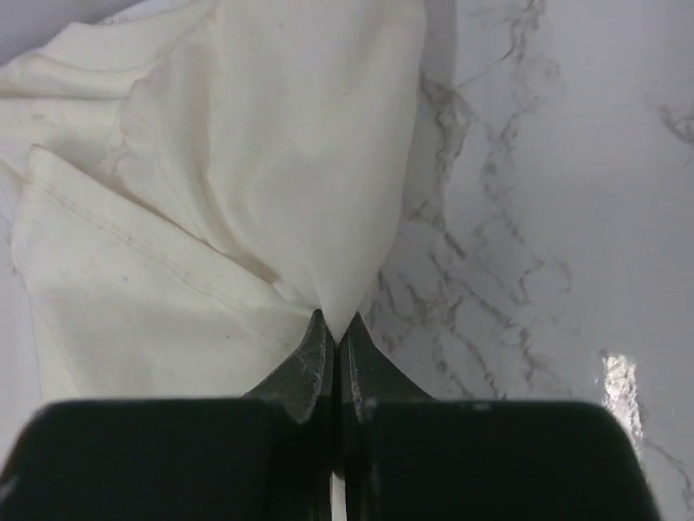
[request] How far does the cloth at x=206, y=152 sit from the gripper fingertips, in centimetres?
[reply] about 8.9 cm
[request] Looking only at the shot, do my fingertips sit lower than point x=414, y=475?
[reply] no
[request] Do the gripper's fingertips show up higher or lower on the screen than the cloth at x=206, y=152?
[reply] lower
